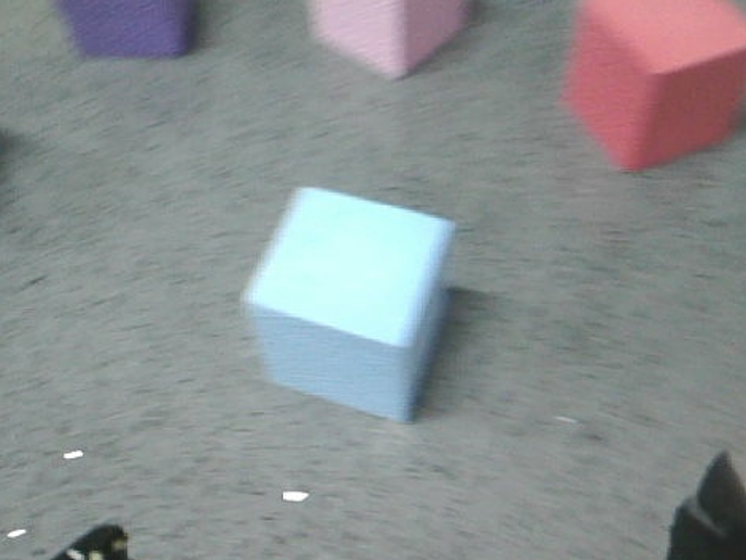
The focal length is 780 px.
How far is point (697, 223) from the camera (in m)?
0.372
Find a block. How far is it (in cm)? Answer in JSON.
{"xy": [347, 293], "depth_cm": 27.8}
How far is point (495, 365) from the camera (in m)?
0.331
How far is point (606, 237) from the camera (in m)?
0.367
